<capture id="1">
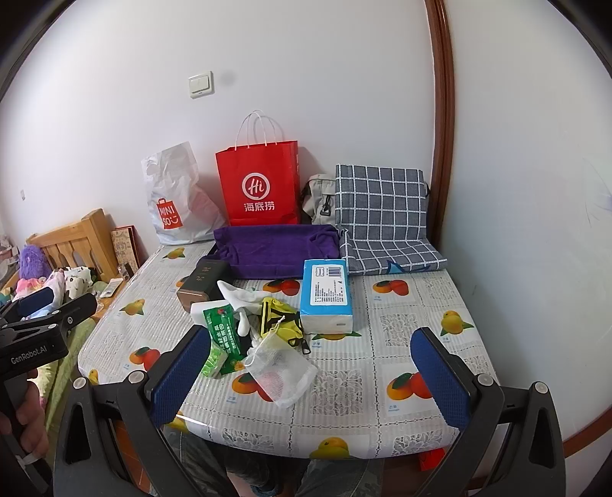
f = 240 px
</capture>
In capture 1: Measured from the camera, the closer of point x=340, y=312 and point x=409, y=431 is point x=409, y=431.
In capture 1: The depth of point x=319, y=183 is sixty-seven centimetres.
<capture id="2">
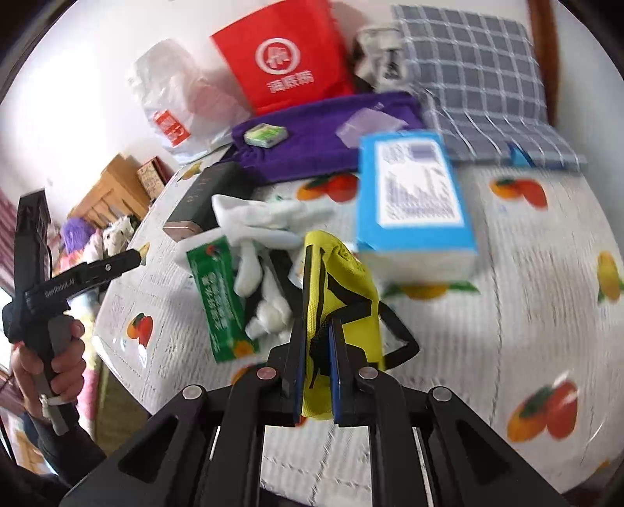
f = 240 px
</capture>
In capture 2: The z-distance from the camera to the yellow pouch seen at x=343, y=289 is fourteen centimetres.
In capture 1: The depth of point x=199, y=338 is nine centimetres.
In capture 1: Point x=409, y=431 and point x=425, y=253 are forty-four centimetres apart.
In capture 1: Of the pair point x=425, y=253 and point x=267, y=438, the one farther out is point x=425, y=253.
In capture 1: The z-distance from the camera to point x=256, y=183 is sixty-six centimetres.
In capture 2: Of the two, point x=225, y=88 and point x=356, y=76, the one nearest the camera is point x=356, y=76.
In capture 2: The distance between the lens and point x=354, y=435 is fifteen centimetres.
